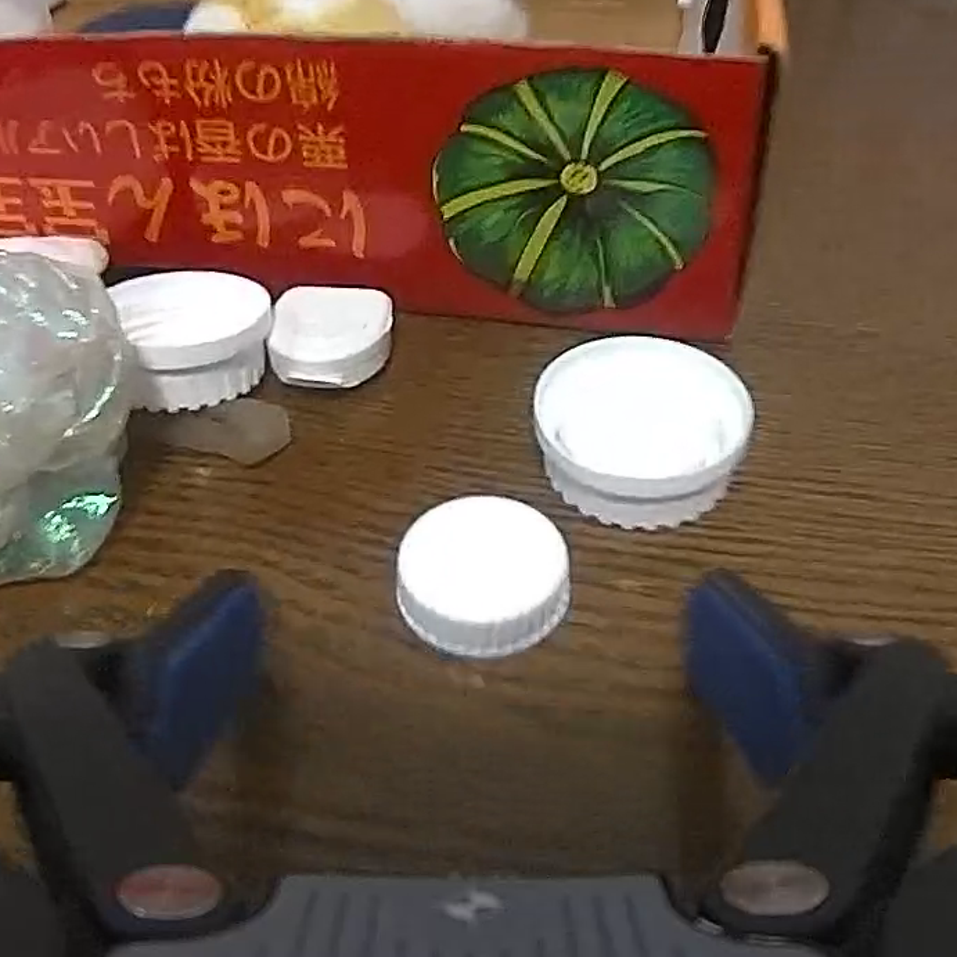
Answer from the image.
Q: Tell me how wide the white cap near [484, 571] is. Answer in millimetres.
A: Around 29 millimetres, I'd say.
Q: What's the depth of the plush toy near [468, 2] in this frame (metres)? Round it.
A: Maybe 0.31 metres.
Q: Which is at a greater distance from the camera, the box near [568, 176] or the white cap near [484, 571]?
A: The box lies farther out.
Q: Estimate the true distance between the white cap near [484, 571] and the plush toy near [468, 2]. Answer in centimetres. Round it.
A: That's roughly 20 centimetres.
